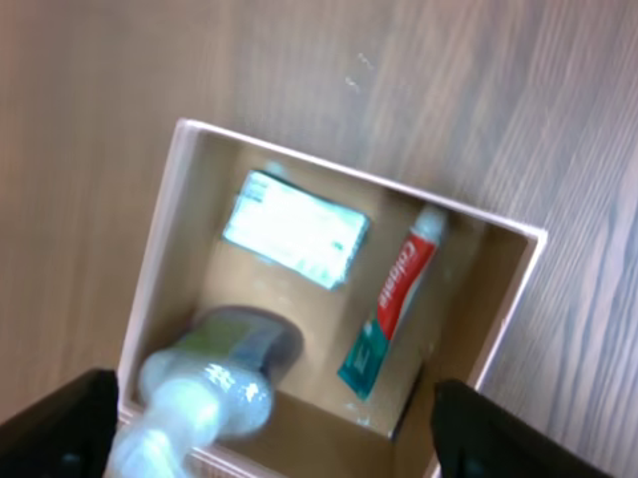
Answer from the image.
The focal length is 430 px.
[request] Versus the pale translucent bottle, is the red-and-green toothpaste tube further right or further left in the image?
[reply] Right
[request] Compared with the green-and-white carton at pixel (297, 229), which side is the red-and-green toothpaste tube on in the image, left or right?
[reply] Right
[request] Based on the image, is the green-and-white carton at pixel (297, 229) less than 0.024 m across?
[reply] No
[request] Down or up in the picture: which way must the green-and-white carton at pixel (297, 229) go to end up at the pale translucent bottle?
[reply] Down
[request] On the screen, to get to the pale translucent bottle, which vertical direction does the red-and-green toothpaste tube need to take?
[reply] Down
